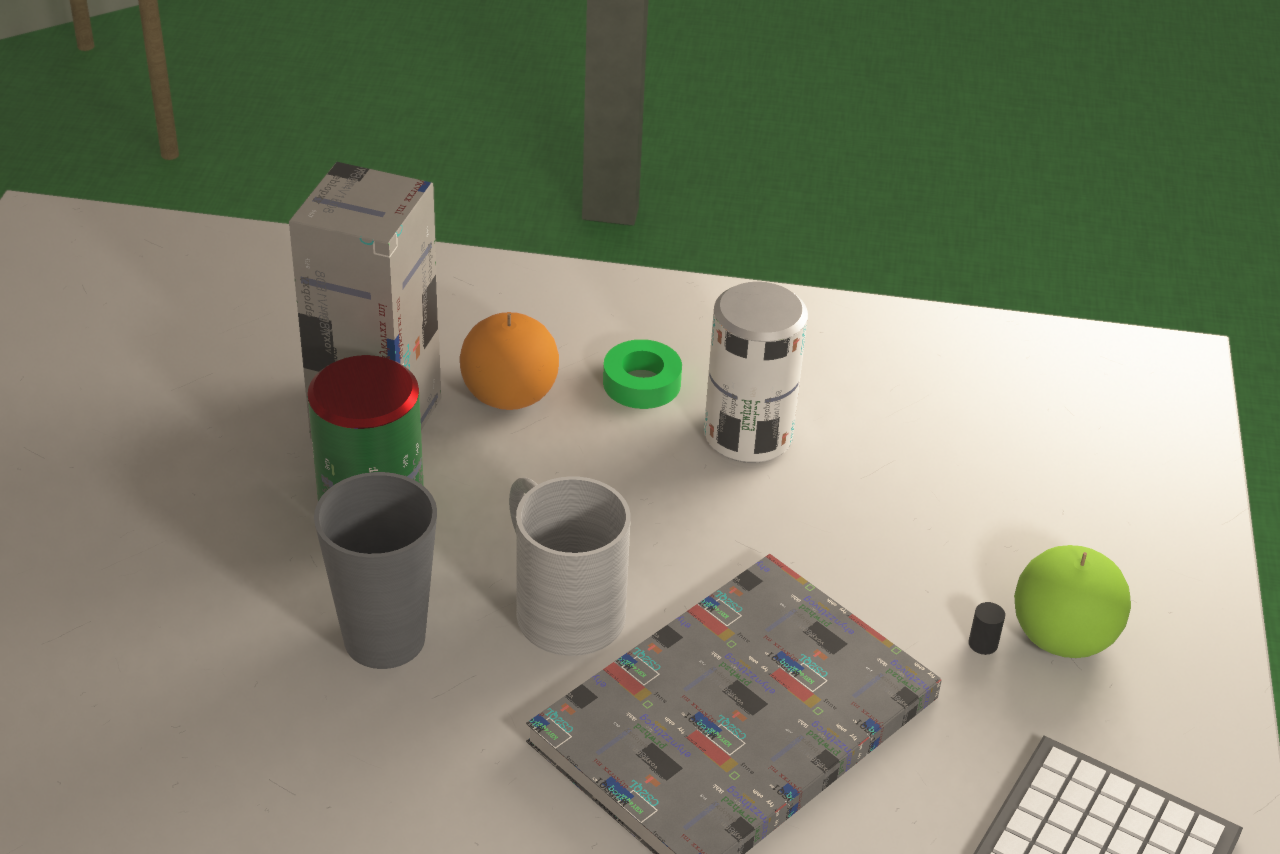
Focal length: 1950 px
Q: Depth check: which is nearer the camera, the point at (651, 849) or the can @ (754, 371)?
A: The point at (651, 849).
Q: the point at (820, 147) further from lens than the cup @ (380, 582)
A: Yes.
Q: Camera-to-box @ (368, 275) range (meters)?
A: 1.31 m.
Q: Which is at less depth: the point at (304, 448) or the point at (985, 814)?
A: The point at (985, 814).
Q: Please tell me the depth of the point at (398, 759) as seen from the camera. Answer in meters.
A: 1.21 m.
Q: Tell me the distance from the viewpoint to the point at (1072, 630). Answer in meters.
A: 1.25 m.
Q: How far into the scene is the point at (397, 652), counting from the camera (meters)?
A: 1.25 m.
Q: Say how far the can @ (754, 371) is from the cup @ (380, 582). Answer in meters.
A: 0.32 m.
